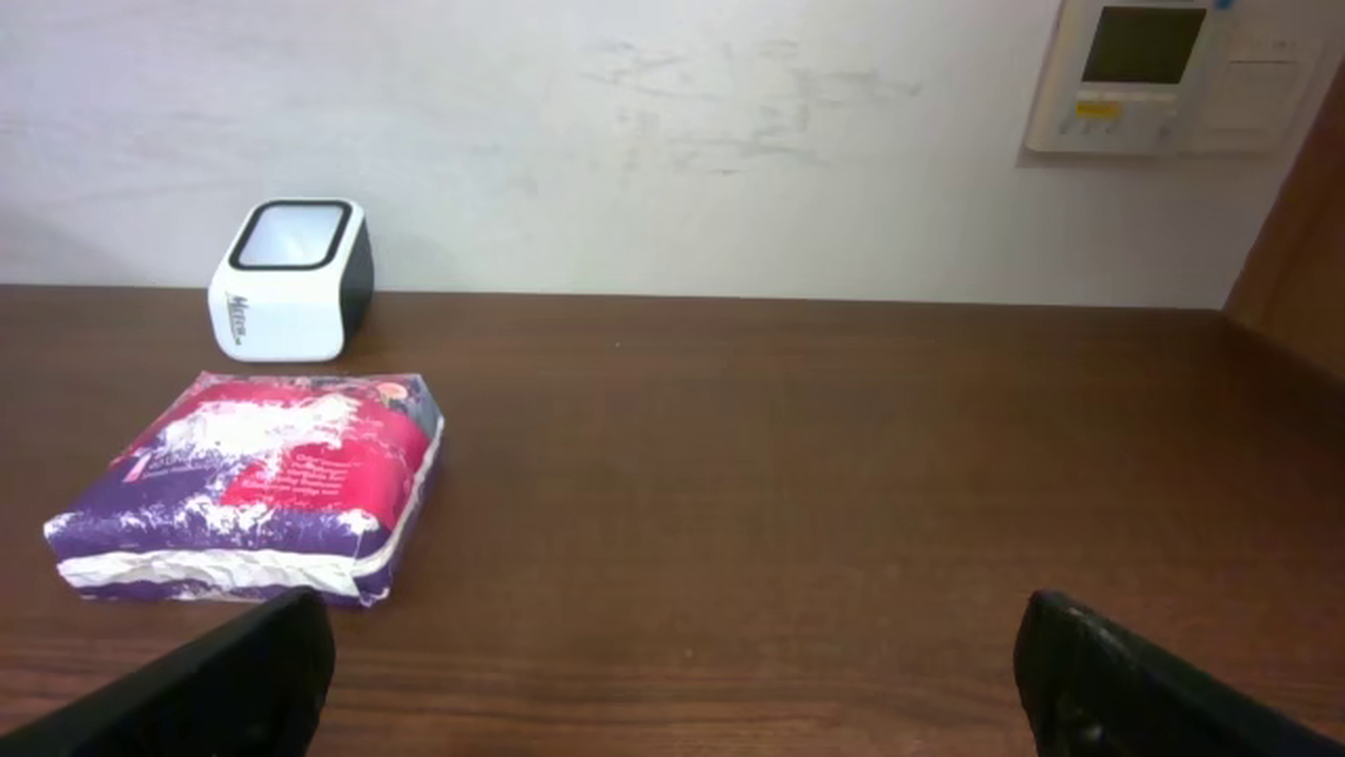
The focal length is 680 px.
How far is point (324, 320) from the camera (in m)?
0.481
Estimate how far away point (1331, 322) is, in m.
0.537
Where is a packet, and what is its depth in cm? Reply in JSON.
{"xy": [255, 488], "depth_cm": 28.5}
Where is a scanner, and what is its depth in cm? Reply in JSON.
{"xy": [291, 278], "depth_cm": 47.4}
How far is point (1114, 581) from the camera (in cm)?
33.3
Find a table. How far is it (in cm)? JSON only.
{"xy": [841, 484], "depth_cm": 39.2}
